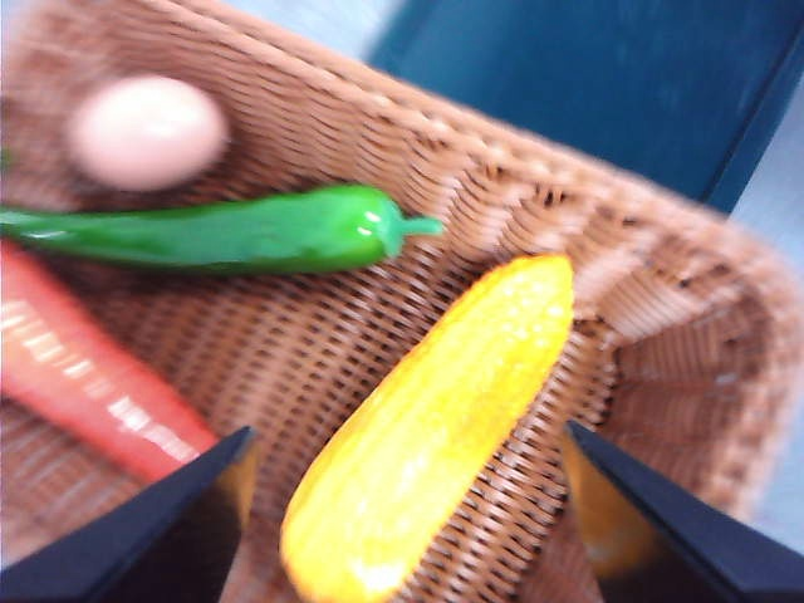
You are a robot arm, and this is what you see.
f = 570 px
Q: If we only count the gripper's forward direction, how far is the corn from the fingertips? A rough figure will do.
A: ~53 millimeters
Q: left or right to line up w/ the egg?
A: Left
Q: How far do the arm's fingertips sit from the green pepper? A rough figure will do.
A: ~133 millimeters
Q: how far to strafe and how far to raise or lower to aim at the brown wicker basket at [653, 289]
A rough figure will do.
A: 80 millimeters to the right, 8 millimeters up
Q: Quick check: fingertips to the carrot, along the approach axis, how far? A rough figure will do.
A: ~81 millimeters
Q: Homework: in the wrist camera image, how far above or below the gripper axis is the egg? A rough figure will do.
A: 55 millimeters up
